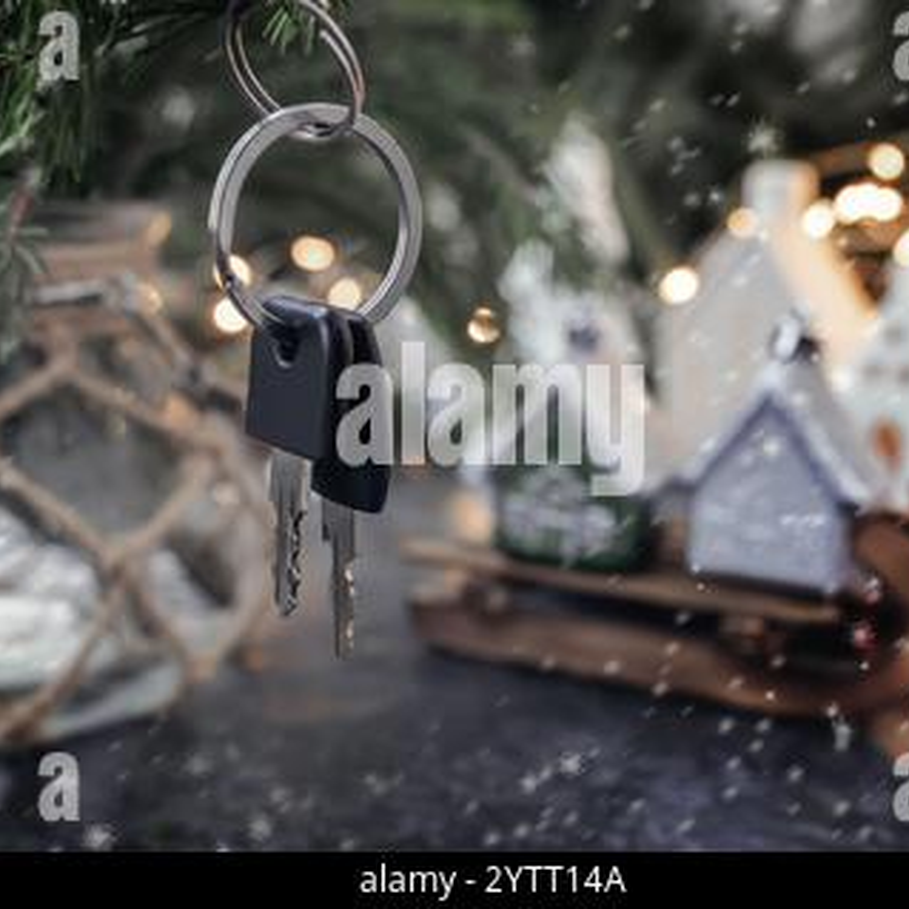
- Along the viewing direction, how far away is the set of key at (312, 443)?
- 13.7 in
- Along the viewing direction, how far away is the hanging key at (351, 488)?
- 13.7 in
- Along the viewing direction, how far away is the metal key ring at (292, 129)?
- 13.6 in
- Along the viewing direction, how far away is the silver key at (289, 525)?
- 14.3 in
